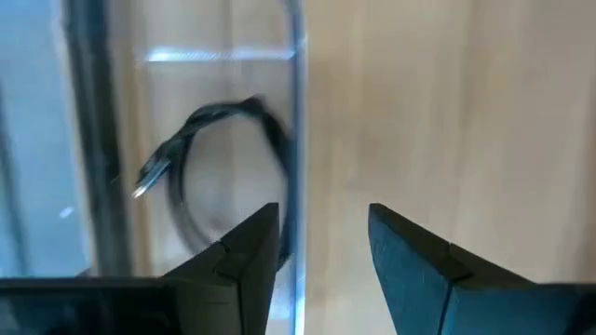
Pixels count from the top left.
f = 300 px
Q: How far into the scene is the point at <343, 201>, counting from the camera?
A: 8.5 inches
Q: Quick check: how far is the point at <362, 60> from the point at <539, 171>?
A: 5.3 inches
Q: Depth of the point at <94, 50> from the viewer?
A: 8.4 inches
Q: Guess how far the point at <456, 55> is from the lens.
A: 7.3 inches
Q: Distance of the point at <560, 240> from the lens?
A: 7.8 inches
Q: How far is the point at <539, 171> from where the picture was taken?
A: 7.5 inches
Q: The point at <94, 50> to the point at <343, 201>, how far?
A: 8.2 inches
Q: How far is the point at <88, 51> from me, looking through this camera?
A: 8.4 inches
